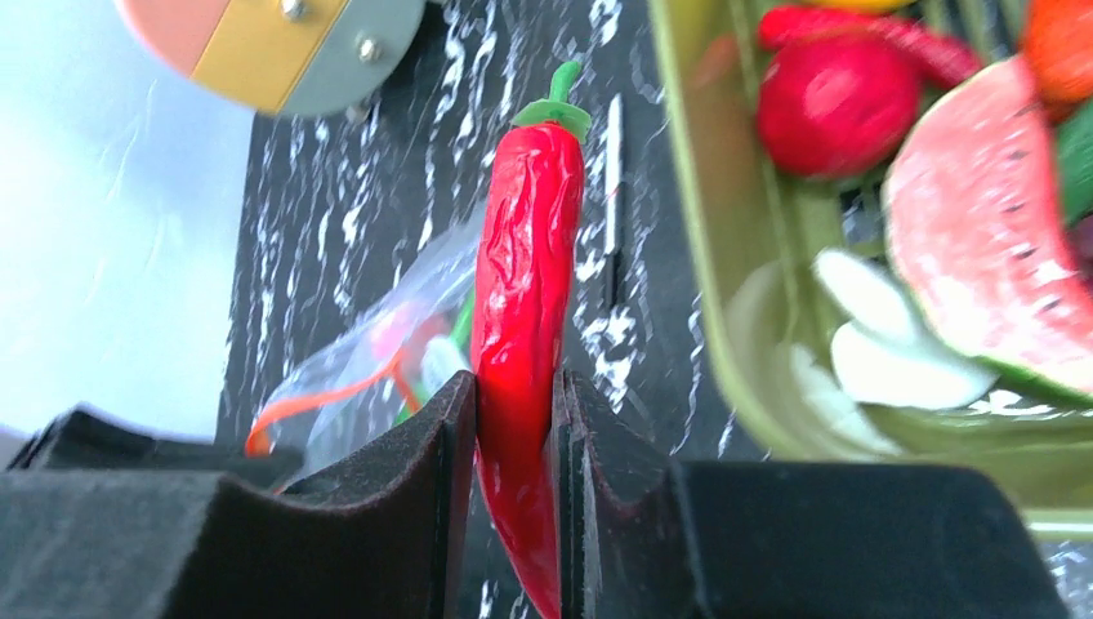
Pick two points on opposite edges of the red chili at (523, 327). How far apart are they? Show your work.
True span ≈ 12.4 cm
Opposite edges: (509, 557), (538, 102)
Apparent span = √((538 − 509)² + (557 − 102)²) = 456 px
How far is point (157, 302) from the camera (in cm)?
72.2
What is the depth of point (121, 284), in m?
0.689
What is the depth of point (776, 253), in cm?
28.9
